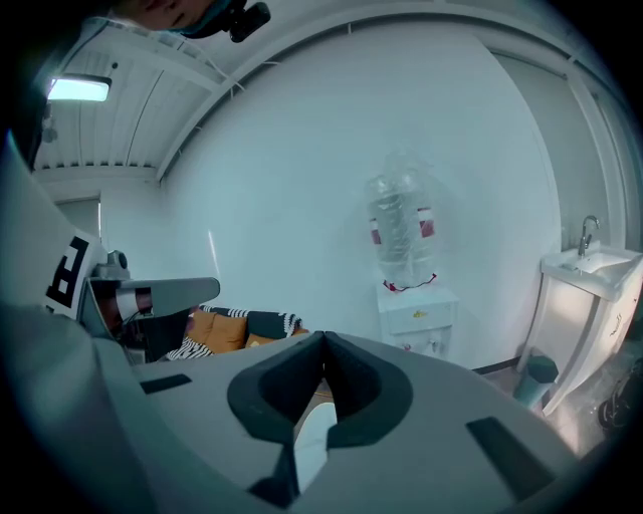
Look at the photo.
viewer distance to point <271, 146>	87.4 cm
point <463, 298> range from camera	63.4 cm
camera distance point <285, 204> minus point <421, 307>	45.2 cm
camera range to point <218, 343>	103.6 cm
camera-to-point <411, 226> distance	46.3 cm
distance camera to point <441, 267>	65.9 cm
